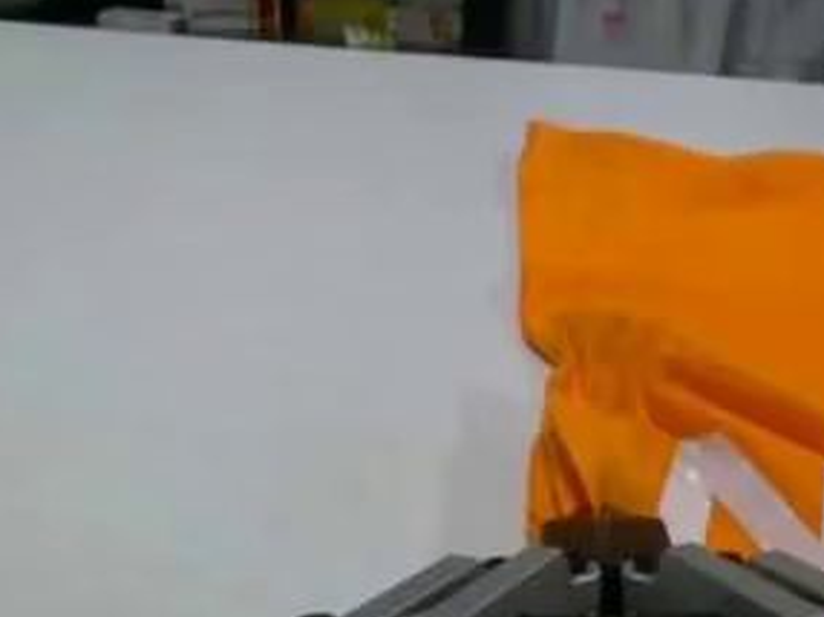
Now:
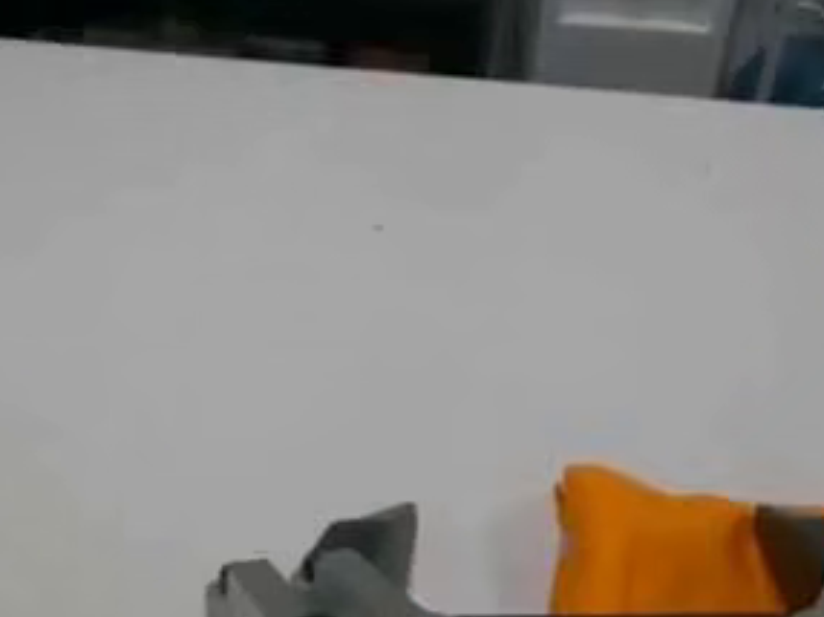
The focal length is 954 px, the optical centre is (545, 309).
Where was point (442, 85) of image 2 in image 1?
[475, 63]
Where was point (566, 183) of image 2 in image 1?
[557, 108]
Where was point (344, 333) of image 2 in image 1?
[422, 163]
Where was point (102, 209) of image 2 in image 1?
[269, 112]
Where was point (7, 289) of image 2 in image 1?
[224, 142]
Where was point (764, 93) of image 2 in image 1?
hidden
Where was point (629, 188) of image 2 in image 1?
[598, 111]
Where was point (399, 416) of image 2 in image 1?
[457, 193]
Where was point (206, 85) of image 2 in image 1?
[320, 60]
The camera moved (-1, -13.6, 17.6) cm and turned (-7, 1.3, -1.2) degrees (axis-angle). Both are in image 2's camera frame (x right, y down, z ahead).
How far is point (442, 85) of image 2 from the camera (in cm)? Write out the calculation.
Match in image 1: (475, 63)
Lens distortion: small
Without the rotation = (475, 63) rotated by (7, -1.3, 1.2) degrees = (457, -68)
Shift in y = -68 - 85 = -153 px
Pixels from centre = -68 - 309 = -377 px
Depth = (focal length * move down - pixels from centre * move ahead) / shift = (954 * (-13.6) - (-377) * 17.6) / (-153) = (-12974.4 - (-6635.2)) / (-153) = -6339.2 / (-153) = 41.4 cm
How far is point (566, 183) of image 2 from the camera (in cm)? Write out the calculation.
Match in image 1: (557, 108)
Lens distortion: small
Without the rotation = (557, 108) rotated by (7, -1.3, 1.2) degrees = (541, -17)
Shift in y = -17 - 183 = -200 px
Pixels from centre = -17 - 309 = -326 px
Depth = (focal length * move down - pixels from centre * move ahead) / shift = (954 * (-13.6) - (-326) * 17.6) / (-200) = (-12974.4 - (-5737.6)) / (-200) = -7236.8 / (-200) = 36.2 cm
